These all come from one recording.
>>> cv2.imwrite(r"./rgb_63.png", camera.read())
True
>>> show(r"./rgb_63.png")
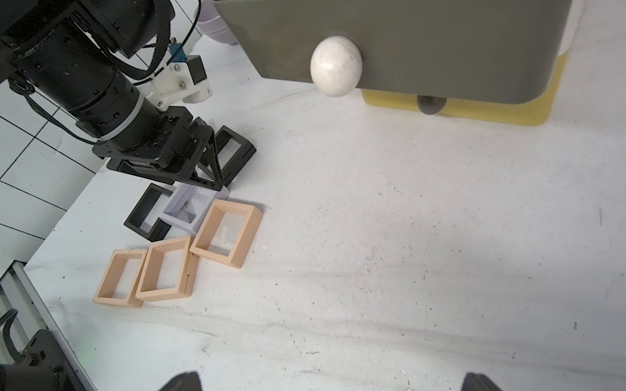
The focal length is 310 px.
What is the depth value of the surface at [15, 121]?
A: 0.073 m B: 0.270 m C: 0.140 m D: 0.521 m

D

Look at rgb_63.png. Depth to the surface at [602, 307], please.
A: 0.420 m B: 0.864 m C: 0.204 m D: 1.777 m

C

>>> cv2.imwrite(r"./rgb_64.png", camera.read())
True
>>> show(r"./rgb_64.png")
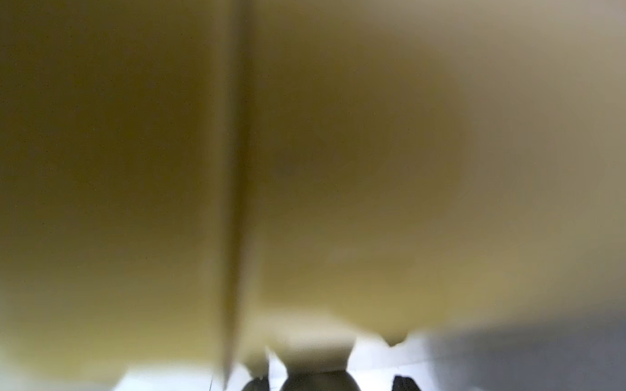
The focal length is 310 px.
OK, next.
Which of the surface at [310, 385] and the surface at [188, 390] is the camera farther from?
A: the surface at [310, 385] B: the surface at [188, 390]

B

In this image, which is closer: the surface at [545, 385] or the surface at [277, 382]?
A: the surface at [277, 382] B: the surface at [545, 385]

B

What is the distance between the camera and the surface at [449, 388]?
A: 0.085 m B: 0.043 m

A

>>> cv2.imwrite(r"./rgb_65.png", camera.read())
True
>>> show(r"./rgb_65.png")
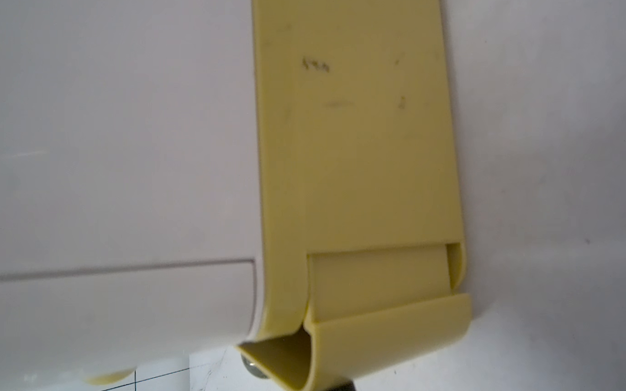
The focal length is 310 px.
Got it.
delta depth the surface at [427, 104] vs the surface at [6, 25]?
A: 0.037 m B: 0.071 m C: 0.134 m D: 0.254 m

A

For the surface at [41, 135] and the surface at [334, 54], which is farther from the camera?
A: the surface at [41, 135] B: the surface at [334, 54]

B

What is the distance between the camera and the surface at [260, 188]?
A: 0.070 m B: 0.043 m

A

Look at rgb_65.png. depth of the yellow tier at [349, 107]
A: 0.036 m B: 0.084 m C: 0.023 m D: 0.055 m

B

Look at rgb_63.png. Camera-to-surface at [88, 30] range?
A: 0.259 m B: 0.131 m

A

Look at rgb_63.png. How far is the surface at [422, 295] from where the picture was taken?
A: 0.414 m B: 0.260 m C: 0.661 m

B

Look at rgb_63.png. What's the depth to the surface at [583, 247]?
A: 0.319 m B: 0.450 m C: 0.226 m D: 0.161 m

C

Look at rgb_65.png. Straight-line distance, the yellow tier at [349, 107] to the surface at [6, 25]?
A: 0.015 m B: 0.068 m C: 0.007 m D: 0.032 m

B

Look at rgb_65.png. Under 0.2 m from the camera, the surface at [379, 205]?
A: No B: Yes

B

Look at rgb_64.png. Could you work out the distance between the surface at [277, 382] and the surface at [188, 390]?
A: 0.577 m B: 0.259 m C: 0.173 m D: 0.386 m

A

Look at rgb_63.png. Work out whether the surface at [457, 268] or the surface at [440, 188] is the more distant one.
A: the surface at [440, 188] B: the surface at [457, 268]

A

